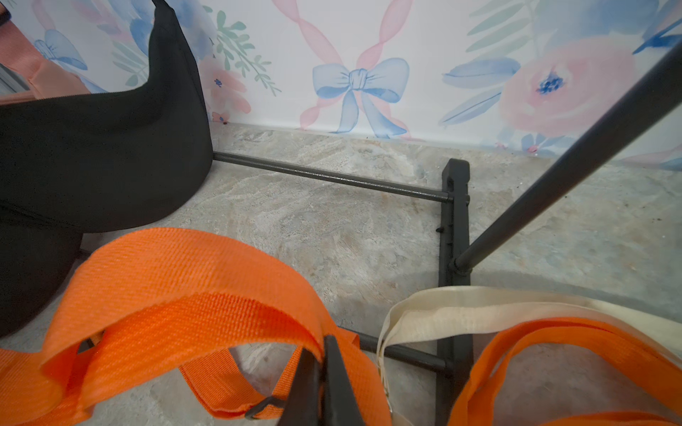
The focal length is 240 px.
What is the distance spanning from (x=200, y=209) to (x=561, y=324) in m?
0.439

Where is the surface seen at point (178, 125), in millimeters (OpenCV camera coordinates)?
(-199, -111, 322)

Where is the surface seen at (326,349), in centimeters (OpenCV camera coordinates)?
(0.0, 4.5, 8.4)

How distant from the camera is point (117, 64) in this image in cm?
42.0

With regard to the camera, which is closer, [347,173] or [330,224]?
[330,224]

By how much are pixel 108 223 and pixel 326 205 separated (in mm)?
272

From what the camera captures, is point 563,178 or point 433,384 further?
point 433,384

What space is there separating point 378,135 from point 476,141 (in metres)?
0.162

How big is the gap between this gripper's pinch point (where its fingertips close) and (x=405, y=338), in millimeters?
162

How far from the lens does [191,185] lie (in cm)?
35.0

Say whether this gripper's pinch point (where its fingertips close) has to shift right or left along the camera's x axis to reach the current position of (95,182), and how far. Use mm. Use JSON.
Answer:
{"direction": "left", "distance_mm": 263}

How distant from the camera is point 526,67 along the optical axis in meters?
0.308

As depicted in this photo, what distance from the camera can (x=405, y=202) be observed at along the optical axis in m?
0.343

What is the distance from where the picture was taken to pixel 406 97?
369mm

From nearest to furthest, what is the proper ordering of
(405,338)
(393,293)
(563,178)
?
(563,178), (405,338), (393,293)

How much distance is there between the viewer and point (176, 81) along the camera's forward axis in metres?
0.313

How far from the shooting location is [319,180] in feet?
1.220

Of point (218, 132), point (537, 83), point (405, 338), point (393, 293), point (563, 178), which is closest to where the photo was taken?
point (563, 178)

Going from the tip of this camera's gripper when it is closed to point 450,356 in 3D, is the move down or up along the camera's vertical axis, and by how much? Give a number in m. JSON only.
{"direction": "down", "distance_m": 0.076}

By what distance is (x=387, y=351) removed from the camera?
0.758ft

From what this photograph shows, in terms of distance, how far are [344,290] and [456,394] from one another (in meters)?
0.134

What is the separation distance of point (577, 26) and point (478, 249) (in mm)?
274

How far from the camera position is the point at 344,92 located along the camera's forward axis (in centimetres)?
38.2

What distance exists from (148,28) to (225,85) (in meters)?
0.123

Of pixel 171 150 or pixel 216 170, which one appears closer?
pixel 171 150

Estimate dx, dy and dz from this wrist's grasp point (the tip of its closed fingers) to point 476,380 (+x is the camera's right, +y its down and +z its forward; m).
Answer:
(0.126, 0.080, 0.104)

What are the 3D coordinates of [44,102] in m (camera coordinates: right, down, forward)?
(-0.287, -0.106, 0.242)
